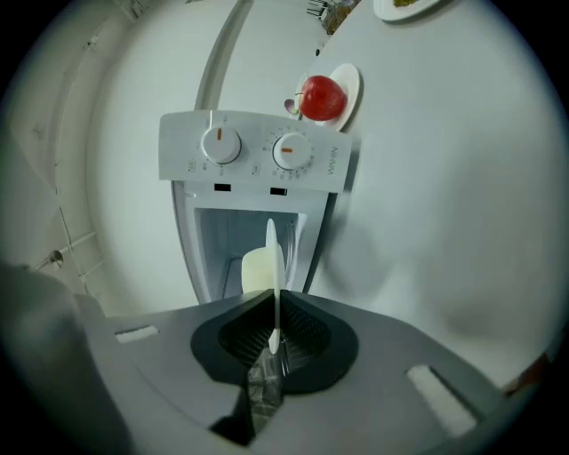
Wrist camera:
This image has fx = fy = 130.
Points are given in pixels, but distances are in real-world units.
Measure the straight-line distance from point 294,123 to point 357,312. 18.2 centimetres
Depth of point 384,194 from the viewer? 12.8 centimetres
Does point 357,312 appear closer to the camera than point 261,230 in this picture? yes
Estimate depth: point 329,314. 6.8 centimetres
Guess how far point 300,149 is from the lens. 13.0 centimetres
Is point 294,123 at less than 24 centimetres from the camera? yes
How much distance separates the camera from point 293,131? 13.5 centimetres
